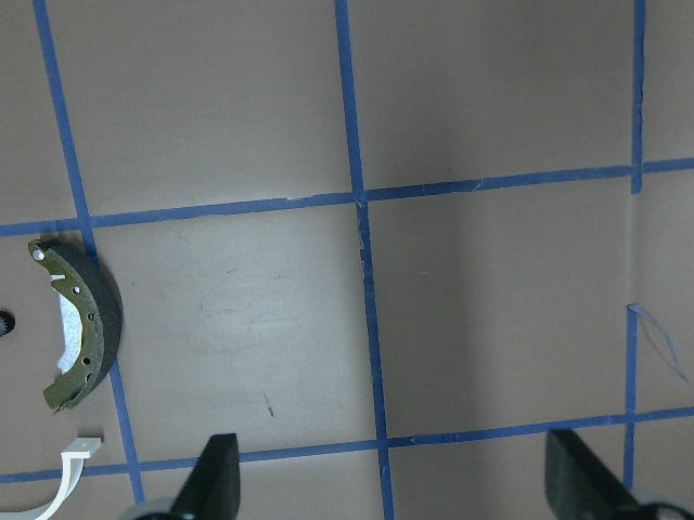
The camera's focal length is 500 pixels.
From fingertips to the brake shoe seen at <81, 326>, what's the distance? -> About 37.7 centimeters.
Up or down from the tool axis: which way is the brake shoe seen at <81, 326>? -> Down.
